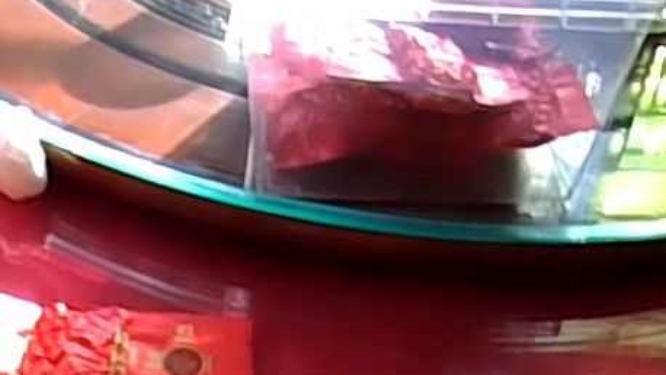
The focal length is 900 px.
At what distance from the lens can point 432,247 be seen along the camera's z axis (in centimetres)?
51.0

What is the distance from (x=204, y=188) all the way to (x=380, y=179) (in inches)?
3.59

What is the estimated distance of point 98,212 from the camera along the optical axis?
50.7cm

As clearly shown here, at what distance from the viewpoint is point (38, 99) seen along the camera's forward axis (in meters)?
0.493

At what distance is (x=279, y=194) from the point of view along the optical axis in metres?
0.449

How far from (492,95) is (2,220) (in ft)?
0.901

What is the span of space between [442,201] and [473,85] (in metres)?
0.073

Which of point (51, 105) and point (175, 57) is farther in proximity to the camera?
point (175, 57)

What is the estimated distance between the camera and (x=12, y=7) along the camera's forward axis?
1.859 ft

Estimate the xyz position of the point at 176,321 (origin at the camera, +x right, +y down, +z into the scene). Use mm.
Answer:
(-73, 63, 423)

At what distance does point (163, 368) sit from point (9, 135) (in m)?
0.156

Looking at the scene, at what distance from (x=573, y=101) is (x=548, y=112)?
0.054ft

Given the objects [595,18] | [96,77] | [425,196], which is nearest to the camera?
[595,18]

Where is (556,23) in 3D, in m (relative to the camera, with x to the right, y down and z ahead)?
(0.093, -0.068, 0.372)

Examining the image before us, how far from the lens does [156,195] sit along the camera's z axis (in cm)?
50.4

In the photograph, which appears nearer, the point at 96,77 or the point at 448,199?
the point at 448,199

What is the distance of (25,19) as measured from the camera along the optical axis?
55.9 centimetres

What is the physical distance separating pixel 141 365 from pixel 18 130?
0.502 ft

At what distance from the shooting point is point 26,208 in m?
0.499

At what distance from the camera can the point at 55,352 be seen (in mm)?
386

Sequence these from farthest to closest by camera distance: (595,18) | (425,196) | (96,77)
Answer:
(96,77)
(425,196)
(595,18)

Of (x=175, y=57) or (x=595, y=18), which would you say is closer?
(x=595, y=18)

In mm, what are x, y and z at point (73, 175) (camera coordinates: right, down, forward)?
(-141, -7, 495)
